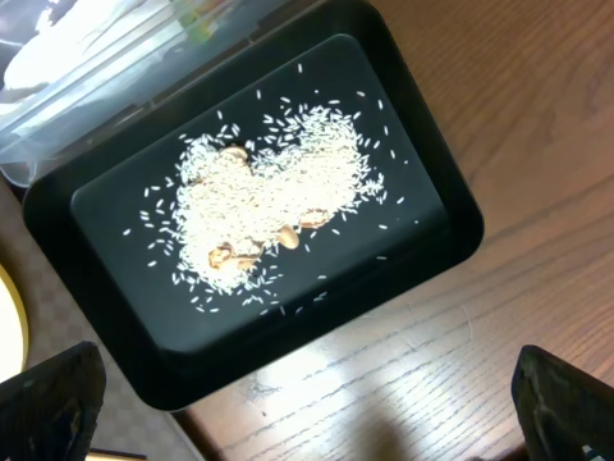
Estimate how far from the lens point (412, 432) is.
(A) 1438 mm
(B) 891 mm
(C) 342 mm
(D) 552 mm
C
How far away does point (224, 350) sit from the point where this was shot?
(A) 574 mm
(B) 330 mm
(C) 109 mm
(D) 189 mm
B
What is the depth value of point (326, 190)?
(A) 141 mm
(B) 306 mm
B
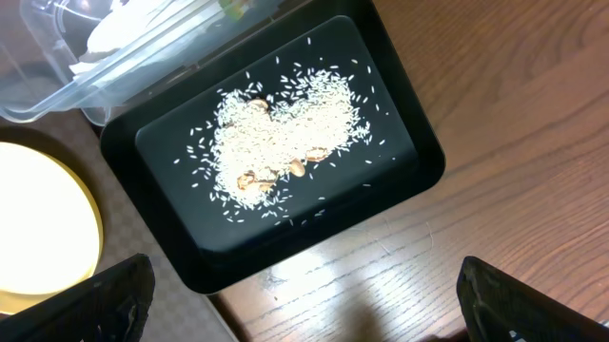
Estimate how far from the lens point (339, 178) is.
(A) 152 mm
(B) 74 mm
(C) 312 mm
C
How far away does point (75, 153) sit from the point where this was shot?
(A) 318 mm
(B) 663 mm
A
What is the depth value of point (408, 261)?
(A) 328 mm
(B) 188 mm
A
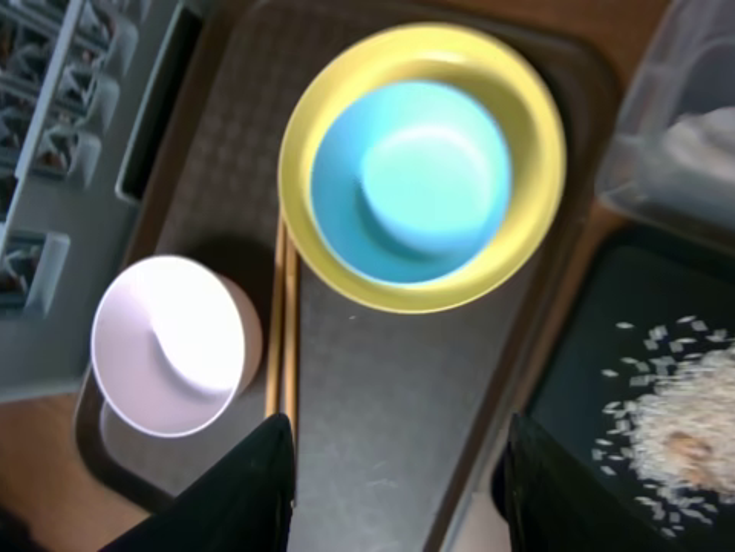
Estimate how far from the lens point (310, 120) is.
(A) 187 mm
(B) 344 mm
B
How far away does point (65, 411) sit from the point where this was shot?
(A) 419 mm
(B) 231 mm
A
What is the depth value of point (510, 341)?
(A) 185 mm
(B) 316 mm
B
